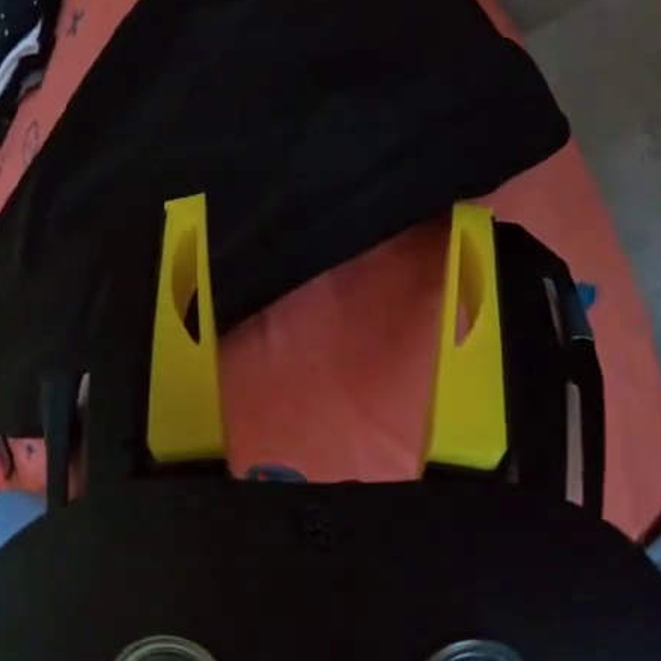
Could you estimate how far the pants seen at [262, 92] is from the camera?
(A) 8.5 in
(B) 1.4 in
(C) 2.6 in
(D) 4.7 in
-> (A)
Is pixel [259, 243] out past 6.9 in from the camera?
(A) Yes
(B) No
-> (A)
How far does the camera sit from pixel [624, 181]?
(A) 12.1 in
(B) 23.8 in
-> (B)
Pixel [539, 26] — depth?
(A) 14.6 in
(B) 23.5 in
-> (B)
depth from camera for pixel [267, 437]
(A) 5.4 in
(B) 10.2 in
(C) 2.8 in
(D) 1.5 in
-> (B)
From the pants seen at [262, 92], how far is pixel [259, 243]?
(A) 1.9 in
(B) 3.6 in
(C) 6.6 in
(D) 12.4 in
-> (B)
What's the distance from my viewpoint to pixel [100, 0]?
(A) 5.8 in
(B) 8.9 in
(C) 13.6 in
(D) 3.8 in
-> (C)
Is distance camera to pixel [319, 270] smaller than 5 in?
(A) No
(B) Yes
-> (A)
